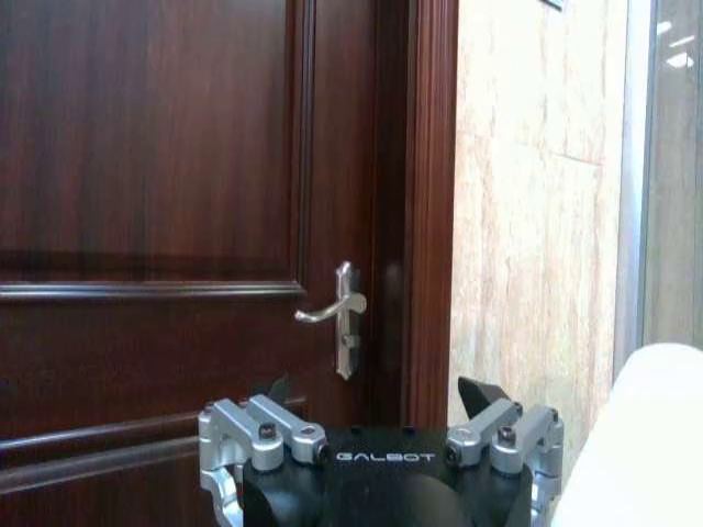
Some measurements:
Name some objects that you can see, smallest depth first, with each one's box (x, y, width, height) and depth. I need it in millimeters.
- dark brown wooden door: [0, 0, 377, 525]; 487 mm
- silver door handle: [294, 261, 73, 119]; 552 mm

